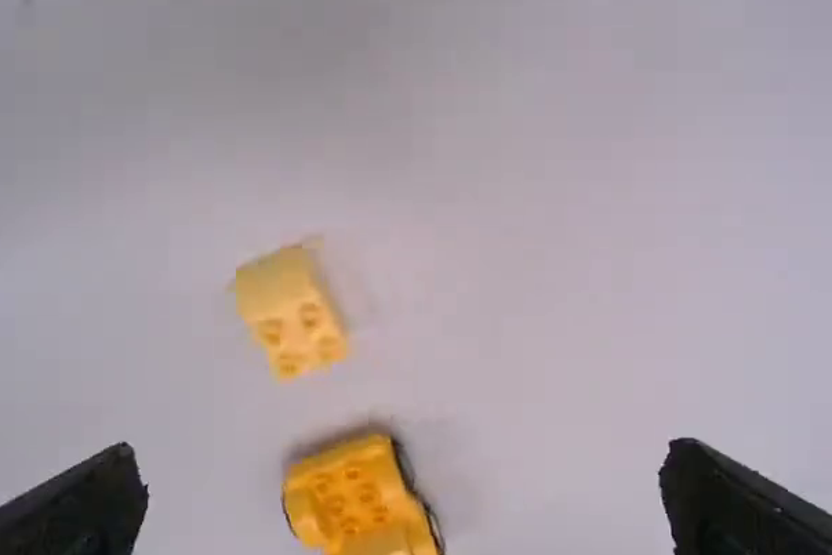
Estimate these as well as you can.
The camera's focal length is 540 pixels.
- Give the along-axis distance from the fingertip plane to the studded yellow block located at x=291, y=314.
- 11 centimetres
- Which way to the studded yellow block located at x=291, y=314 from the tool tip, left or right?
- Left
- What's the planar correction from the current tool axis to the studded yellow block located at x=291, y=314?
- Left by 4 centimetres, then down by 3 centimetres
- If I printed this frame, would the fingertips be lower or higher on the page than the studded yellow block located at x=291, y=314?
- Lower
